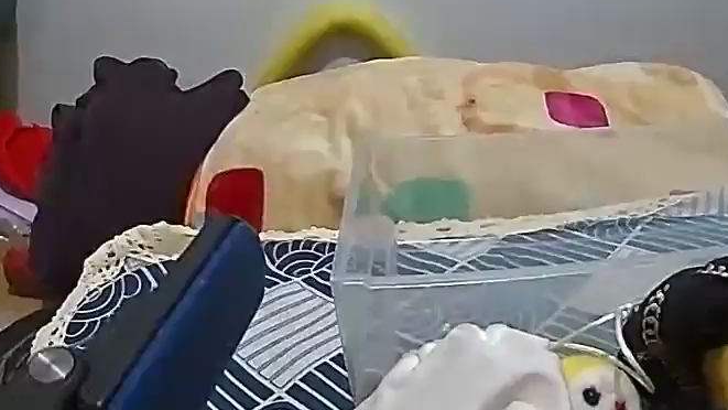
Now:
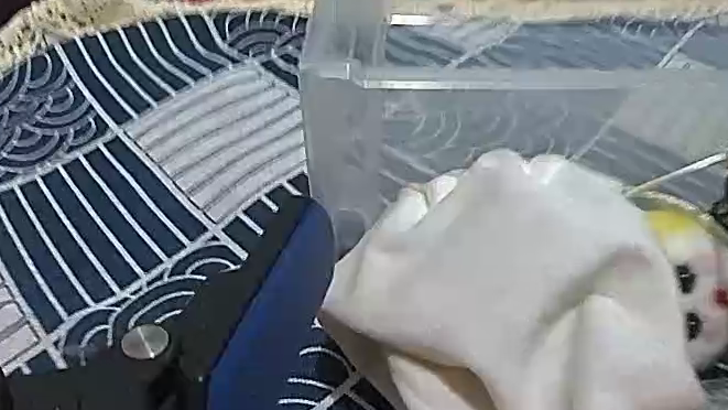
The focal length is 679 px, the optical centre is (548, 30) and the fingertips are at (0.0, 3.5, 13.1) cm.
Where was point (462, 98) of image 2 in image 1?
[452, 293]
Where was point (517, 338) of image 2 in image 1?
out of view
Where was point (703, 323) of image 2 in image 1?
out of view
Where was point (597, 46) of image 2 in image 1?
[561, 247]
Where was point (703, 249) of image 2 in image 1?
[606, 377]
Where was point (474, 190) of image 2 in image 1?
[446, 348]
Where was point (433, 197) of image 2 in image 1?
[421, 355]
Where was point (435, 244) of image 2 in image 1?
[423, 380]
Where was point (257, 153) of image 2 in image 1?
[306, 342]
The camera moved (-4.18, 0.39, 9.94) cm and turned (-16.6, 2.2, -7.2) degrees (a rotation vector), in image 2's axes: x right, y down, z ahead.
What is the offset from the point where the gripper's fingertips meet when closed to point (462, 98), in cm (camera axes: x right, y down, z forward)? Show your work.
Same point in image 1: (452, 293)
Lens distortion: too large to triangulate
Estimated depth: about 17.2 cm
Right of the camera = (x - centre x) * depth / focal length = (462 - 548) * 17.2 / 679 = -2.2 cm
Down from the camera = (y - centre y) * depth / focal length = (98 - 30) * 17.2 / 679 = 1.7 cm
Offset = (right, down, depth) - fingertips = (-2.2, 1.7, 17.2) - (0.0, 3.5, 13.1) = (-2.2, -1.8, 4.1) cm
Between the fingers? no
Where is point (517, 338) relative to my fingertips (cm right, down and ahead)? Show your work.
Same point in image 1: out of view, so can't triangulate
Estimated depth: about 12.4 cm
Right of the camera: about -0.6 cm
Down from the camera: about 6.1 cm
Offset = (right, down, depth) - fingertips = (-0.6, 6.1, 12.4) - (0.0, 3.5, 13.1) = (-0.6, 2.6, -0.7) cm
Between the fingers? no
